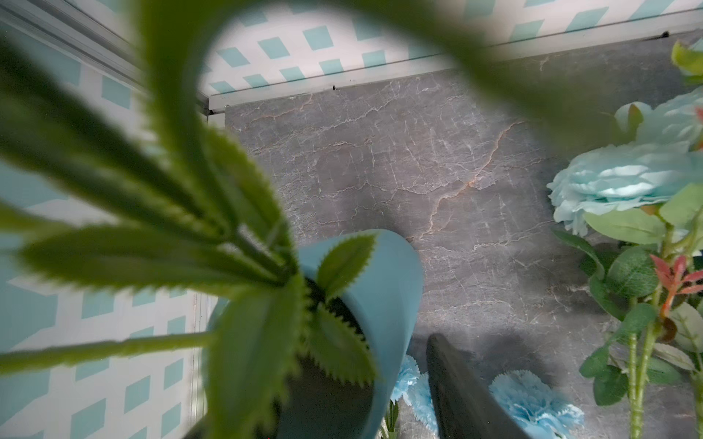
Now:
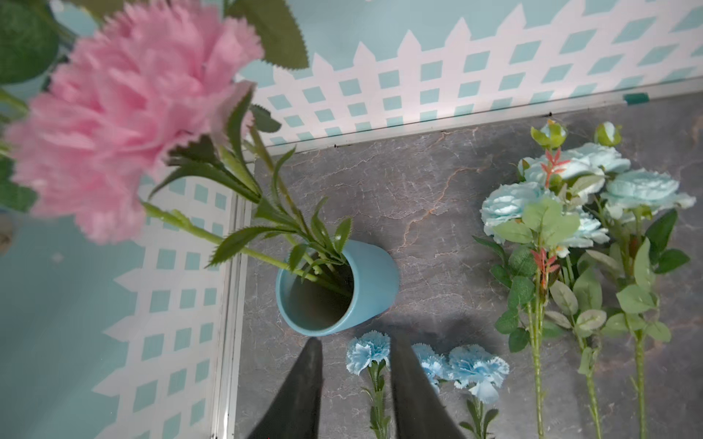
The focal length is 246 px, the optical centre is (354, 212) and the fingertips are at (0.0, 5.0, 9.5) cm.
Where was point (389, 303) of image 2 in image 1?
[410, 315]
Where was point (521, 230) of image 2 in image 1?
[643, 223]
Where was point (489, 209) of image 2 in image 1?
[586, 186]
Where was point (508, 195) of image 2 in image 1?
[633, 165]
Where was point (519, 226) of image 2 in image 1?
[643, 218]
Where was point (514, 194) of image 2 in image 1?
[647, 163]
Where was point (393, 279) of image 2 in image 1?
[416, 280]
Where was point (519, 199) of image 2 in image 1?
[659, 172]
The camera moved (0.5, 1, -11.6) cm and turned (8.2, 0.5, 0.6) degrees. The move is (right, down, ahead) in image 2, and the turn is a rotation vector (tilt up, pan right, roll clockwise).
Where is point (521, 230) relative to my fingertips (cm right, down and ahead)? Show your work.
Same point in image 1: (643, 223)
Lens distortion: small
With the camera's turn undone = (643, 223) rotated by (-8.2, -0.5, -0.6) degrees = (643, 255)
Shift in x = 643 − 521 = 122 px
Pixels from centre = 643 − 354 = 289 px
Depth = (focal length × move right − pixels from centre × move ahead) / shift = (246 × 0.5 − 289 × (-11.6)) / 122 = (123 − (-3352.4)) / 122 = 3475.4 / 122 = 28.5 cm
Right of the camera ≈ 19.4 cm
Down from the camera ≈ 1.9 cm
From the fingertips = (right, down, depth) − fingertips = (19.4, 1.9, 28.5) − (0.0, 5.0, 9.5) = (19.4, -3.1, 19.0) cm
Is that point where the fingertips would close? no
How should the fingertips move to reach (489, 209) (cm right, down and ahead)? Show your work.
Same point in image 1: (586, 186)
Lens distortion: small
With the camera's turn undone = (586, 186) rotated by (-8.2, -0.5, -0.6) degrees = (581, 219)
Shift in x = 581 − 489 = 92 px
Pixels from centre = 581 − 354 = 227 px
Depth = (focal length × move right − pixels from centre × move ahead) / shift = (246 × 0.5 − 227 × (-11.6)) / 92 = (123 − (-2633.2)) / 92 = 2756.2 / 92 = 30.0 cm
Right of the camera = (x − centre x) × depth / focal length = (489 − 354) × 30.0 / 246 = 16.5 cm
Down from the camera = (y − centre y) × depth / focal length = (209 − 212) × 30.0 / 246 = -0.4 cm
From the fingertips = (right, down, depth) − fingertips = (16.5, -0.4, 30.0) − (0.0, 5.0, 9.5) = (16.5, -5.4, 20.5) cm
Is that point where the fingertips would close? no
